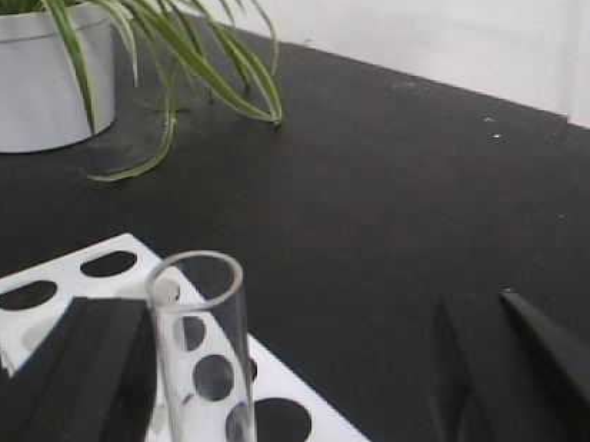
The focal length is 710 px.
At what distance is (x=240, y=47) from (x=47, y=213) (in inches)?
10.03

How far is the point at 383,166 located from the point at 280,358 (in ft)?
0.805

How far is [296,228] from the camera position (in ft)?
1.641

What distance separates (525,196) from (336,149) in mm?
169

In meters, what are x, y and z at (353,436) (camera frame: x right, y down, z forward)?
(0.017, 0.061, 0.209)

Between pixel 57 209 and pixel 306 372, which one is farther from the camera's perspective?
pixel 57 209

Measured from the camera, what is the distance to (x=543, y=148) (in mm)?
601

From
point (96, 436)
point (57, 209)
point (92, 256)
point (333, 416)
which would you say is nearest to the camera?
point (96, 436)

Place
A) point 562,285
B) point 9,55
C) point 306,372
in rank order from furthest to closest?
1. point 9,55
2. point 562,285
3. point 306,372

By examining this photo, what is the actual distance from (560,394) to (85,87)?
17.13 inches

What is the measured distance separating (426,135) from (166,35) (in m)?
0.261

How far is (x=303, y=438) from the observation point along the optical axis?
0.689ft

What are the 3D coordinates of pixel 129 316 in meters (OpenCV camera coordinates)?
(-0.025, 0.014, 0.108)

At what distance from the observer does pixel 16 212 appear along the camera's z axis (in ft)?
1.770

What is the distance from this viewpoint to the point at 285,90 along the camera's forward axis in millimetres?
765

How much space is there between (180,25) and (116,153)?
187 millimetres

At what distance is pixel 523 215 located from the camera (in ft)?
1.648

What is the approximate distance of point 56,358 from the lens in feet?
0.320

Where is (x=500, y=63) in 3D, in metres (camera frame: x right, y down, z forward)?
(0.207, -0.158, 0.698)

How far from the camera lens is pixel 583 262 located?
0.448 metres

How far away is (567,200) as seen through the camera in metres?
0.518

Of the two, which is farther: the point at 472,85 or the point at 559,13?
the point at 472,85
